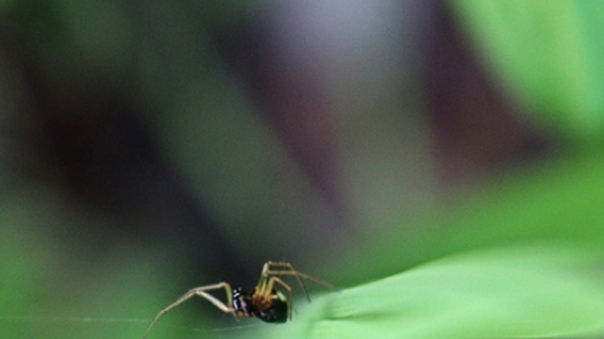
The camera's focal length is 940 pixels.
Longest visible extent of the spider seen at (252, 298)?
Maybe 12 mm.
